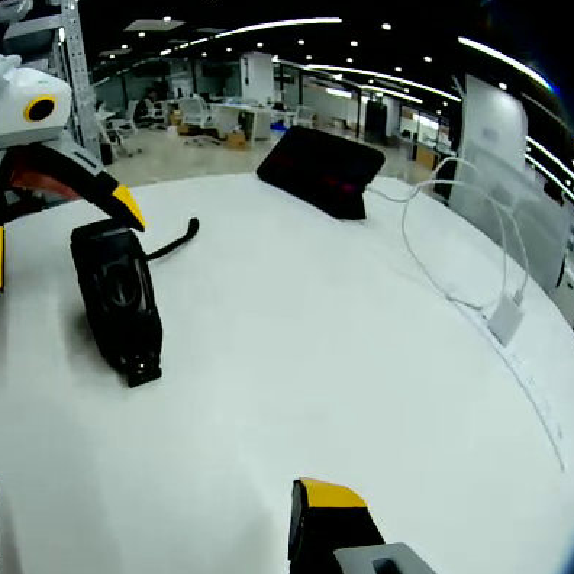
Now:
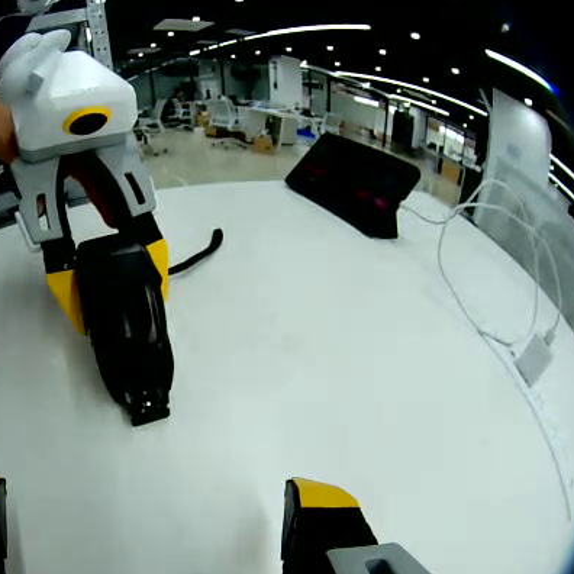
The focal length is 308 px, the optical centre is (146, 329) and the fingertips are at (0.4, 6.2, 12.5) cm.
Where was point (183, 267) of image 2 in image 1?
[162, 252]
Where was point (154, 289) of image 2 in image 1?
[142, 263]
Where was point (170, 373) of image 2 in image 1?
[159, 338]
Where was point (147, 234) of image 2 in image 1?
[130, 221]
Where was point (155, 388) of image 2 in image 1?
[148, 351]
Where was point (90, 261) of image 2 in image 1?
[82, 243]
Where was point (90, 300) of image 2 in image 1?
[85, 278]
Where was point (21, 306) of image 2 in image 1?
[14, 299]
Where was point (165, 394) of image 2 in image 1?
[157, 356]
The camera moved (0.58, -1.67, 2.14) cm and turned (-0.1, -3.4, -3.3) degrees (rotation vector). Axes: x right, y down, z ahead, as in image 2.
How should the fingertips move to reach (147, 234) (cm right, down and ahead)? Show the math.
Match in image 1: (130, 221)
Lens distortion: too large to triangulate
Depth ≈ 21.7 cm
Right of the camera ≈ 0.0 cm
Down from the camera ≈ -7.0 cm
Offset = (right, down, depth) - fingertips = (0.0, -7.0, 21.7) - (0.4, 6.2, 12.5) = (-0.4, -13.2, 9.2) cm
Between the fingers? no
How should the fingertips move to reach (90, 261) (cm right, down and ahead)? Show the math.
Match in image 1: (82, 243)
Lens distortion: too large to triangulate
Depth ≈ 16.9 cm
Right of the camera = (x - centre x) · depth / focal length = (90 - 146) · 16.9 / 308 = -3.1 cm
Down from the camera = (y - centre y) · depth / focal length = (261 - 329) · 16.9 / 308 = -3.7 cm
Offset = (right, down, depth) - fingertips = (-3.1, -3.7, 16.9) - (0.4, 6.2, 12.5) = (-3.5, -9.9, 4.4) cm
Between the fingers? no
